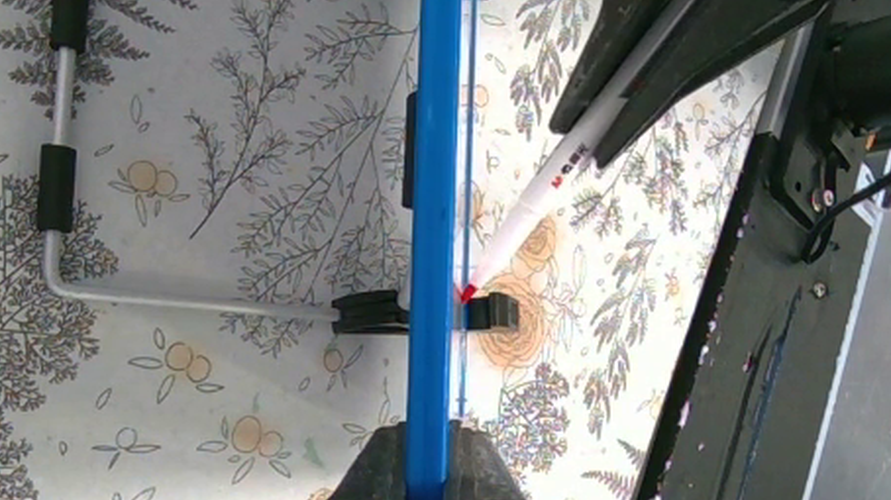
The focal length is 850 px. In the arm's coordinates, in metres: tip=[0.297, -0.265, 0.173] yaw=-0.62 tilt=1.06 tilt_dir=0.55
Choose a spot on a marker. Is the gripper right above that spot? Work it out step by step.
Marker: pixel (570, 159)
Going straight down, the gripper lands at: (161, 423)
Error right in the image ≈ 0.081 m
Error up in the image ≈ 0.078 m
Image right, in the arm's axes = (cos(yaw), sin(yaw)) = (cos(-0.62), sin(-0.62)) = (0.814, -0.581)
Image up, in the arm's axes = (-sin(yaw), cos(yaw)) = (0.581, 0.814)
Move = error right × image right + error up × image up = 0.081 × (0.814, -0.581) + 0.078 × (0.581, 0.814) = (0.111, 0.016) m
Goal = tip + move = (0.297, -0.265) + (0.111, 0.016) = (0.408, -0.249) m
Length of the move = √(0.111² + 0.016²) = 0.112 m
Lined up (within 0.02 m)? 0.112 ≥ 0.02, so no
